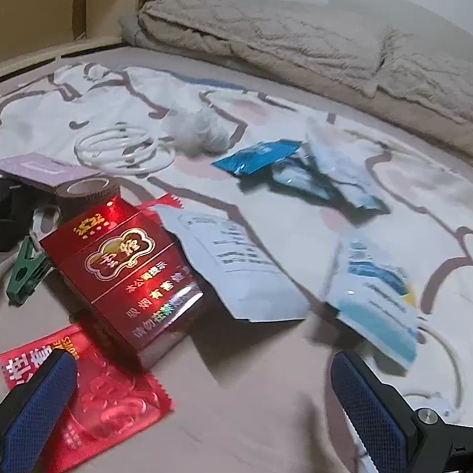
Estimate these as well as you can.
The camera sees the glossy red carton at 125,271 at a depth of 13.6 cm.
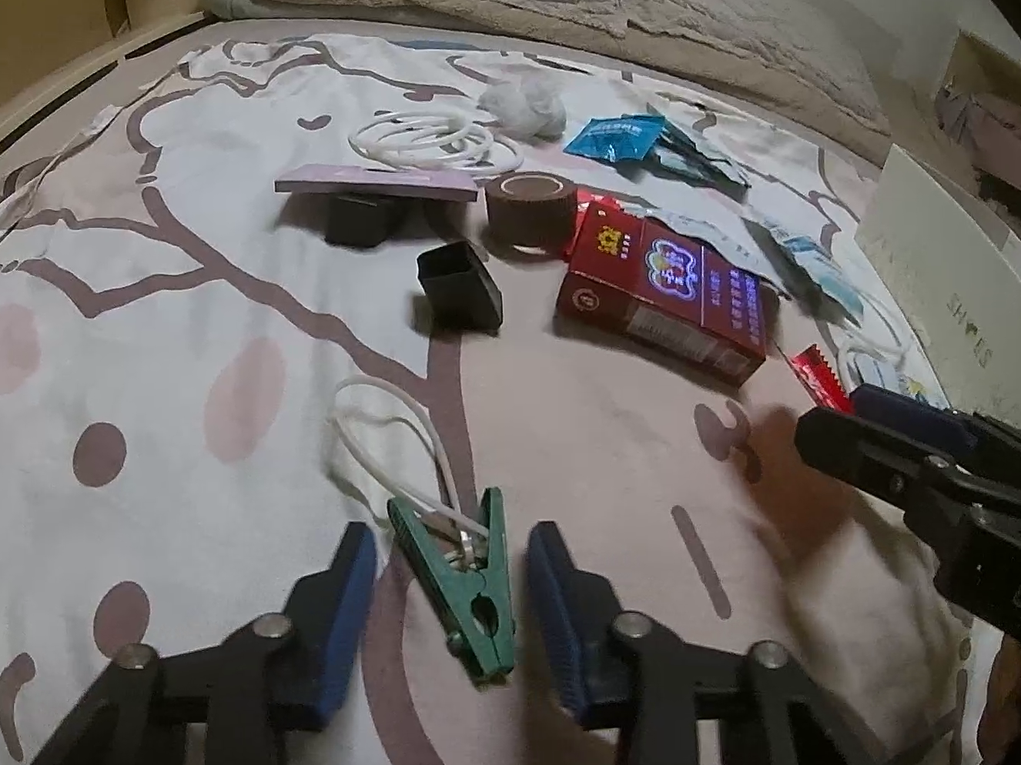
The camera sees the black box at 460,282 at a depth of 16.2 cm.
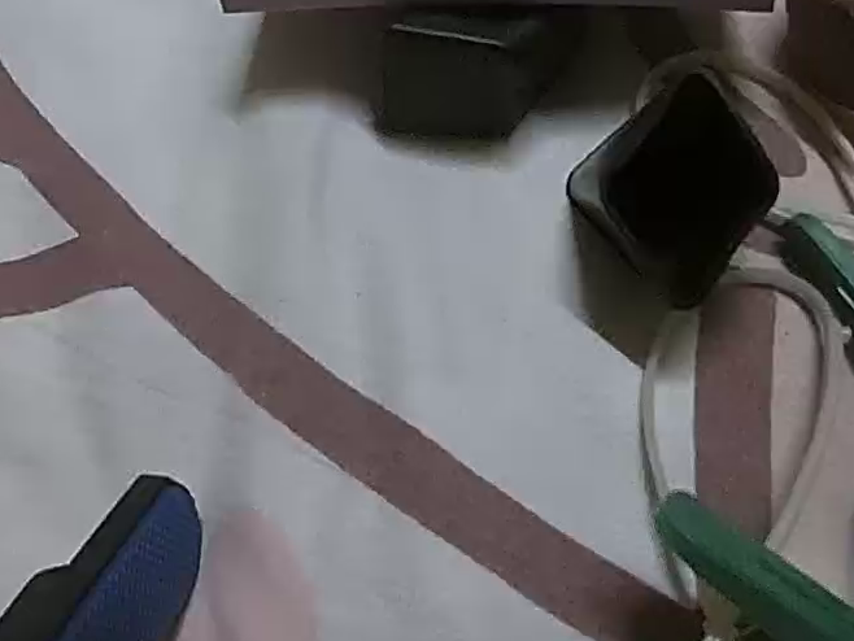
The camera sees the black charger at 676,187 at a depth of 10.5 cm.
